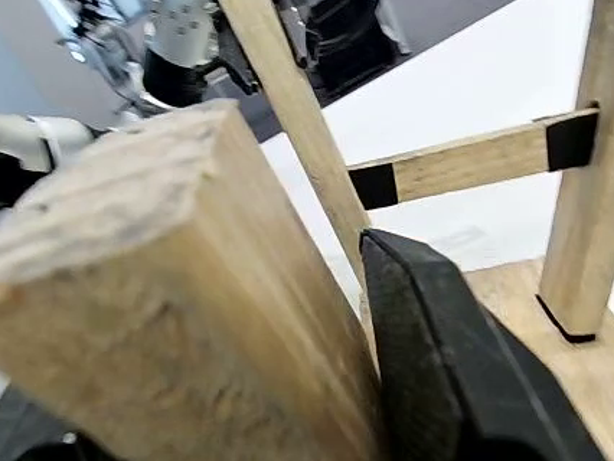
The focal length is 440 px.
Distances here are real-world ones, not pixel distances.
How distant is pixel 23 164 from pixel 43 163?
0.68 inches

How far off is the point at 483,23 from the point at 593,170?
0.570 meters

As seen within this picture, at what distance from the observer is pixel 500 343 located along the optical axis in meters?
0.062

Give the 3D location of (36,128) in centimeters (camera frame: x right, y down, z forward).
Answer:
(-24.2, -9.1, 37.9)

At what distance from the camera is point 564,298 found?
0.235 metres

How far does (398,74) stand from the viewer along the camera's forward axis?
2.254ft

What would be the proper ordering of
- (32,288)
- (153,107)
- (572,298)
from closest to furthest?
(32,288)
(572,298)
(153,107)

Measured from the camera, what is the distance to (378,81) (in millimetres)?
700

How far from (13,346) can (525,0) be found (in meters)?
0.779

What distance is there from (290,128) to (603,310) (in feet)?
0.593

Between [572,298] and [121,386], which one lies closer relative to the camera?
[121,386]

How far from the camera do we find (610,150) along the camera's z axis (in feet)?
0.602

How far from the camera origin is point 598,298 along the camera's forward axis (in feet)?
0.736

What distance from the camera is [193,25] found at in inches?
12.95

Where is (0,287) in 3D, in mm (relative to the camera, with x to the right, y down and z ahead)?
(-31, 6, 43)

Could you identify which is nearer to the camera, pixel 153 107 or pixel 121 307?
pixel 121 307

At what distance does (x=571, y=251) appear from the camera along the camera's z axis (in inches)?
8.71

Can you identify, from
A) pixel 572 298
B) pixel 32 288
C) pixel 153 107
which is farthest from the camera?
pixel 153 107

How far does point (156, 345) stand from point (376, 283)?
51mm

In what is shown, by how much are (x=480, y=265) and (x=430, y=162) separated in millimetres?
174

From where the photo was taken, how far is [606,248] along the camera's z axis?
0.208 m

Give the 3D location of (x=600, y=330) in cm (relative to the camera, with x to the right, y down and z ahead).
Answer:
(15.7, 5.3, 24.5)

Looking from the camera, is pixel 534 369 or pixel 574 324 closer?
pixel 534 369
